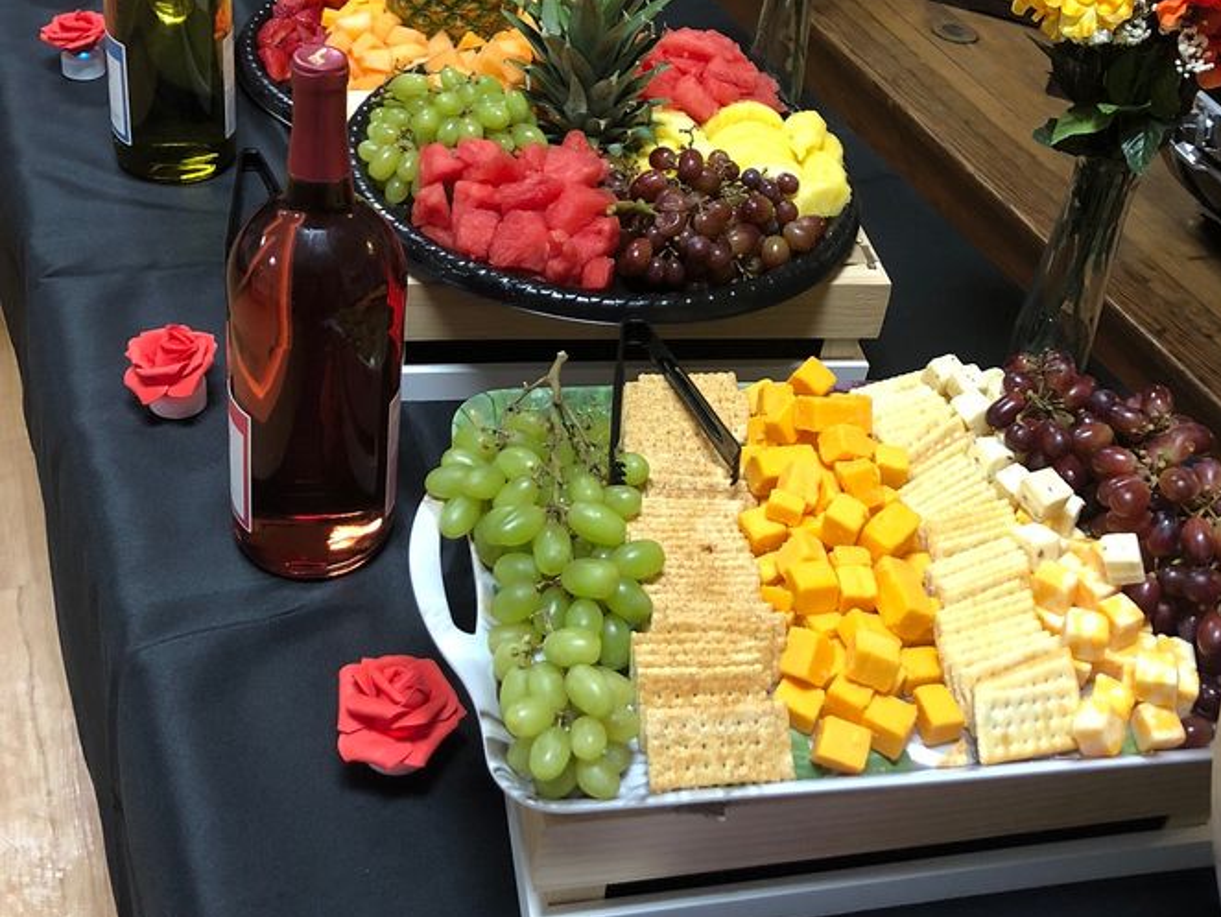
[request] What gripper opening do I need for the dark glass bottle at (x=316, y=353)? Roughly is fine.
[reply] 10 centimetres
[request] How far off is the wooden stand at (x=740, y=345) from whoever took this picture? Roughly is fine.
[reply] 168 centimetres
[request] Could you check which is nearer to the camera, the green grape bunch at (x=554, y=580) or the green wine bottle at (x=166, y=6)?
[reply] the green grape bunch
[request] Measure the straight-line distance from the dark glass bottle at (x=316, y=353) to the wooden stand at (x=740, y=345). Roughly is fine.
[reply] 43 centimetres
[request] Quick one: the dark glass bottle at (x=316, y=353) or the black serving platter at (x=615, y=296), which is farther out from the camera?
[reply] the black serving platter
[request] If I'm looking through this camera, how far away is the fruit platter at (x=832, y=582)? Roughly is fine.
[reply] 131 centimetres
